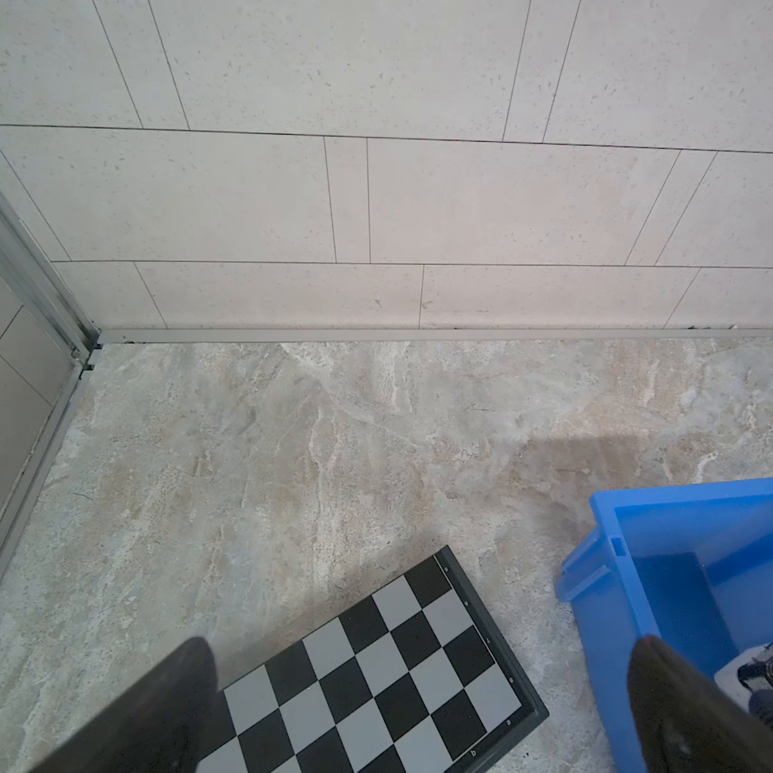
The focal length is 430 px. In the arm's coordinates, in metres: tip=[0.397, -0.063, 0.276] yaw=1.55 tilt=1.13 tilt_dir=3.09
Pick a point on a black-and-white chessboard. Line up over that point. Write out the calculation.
Black-and-white chessboard: at (404, 690)
Going straight down, the gripper lands at: (404, 713)
Gap right in the image ≈ 0.000 m
Gap up in the image ≈ 0.011 m
Image right, in the arm's axes = (cos(yaw), sin(yaw)) = (cos(1.55), sin(1.55)) = (0.021, 1.000)
Image up, in the arm's axes = (-sin(yaw), cos(yaw)) = (-1.000, 0.021)
Move = gap right × image right + gap up × image up = 0.000 × (0.021, 1.000) + 0.011 × (-1.000, 0.021) = (-0.011, 0.000) m
Target = tip + move = (0.397, -0.063) + (-0.011, 0.000) = (0.386, -0.063) m
Distance to move = √((-0.011)² + 0.000²) = 0.011 m
Lined up already (within 0.02 m)? 0.011 < 0.02, so yes
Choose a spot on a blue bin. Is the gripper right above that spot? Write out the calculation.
Blue bin: at (714, 567)
Going straight down, the gripper lands at: (404, 713)
Gap right in the image ≈ 0.262 m
Gap up in the image ≈ 0.098 m
Image right, in the arm's axes = (cos(yaw), sin(yaw)) = (cos(1.55), sin(1.55)) = (0.021, 1.000)
Image up, in the arm's axes = (-sin(yaw), cos(yaw)) = (-1.000, 0.021)
Move = gap right × image right + gap up × image up = 0.262 × (0.021, 1.000) + 0.098 × (-1.000, 0.021) = (-0.092, 0.264) m
Target = tip + move = (0.397, -0.063) + (-0.092, 0.264) = (0.305, 0.201) m
Distance to move = √((-0.092)² + 0.264²) = 0.280 m
Lined up (within 0.02 m)? 0.280 ≥ 0.02, so no
